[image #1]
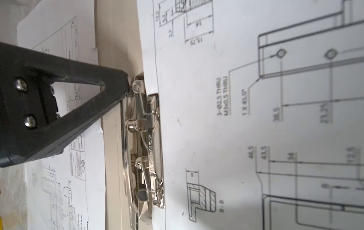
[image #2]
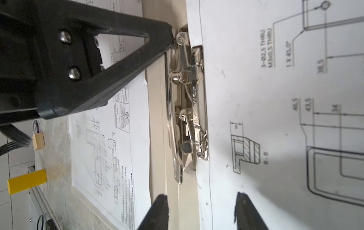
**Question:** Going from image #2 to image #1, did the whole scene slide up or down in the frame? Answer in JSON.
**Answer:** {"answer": "down"}

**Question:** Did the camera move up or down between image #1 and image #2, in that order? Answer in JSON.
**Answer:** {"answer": "down"}

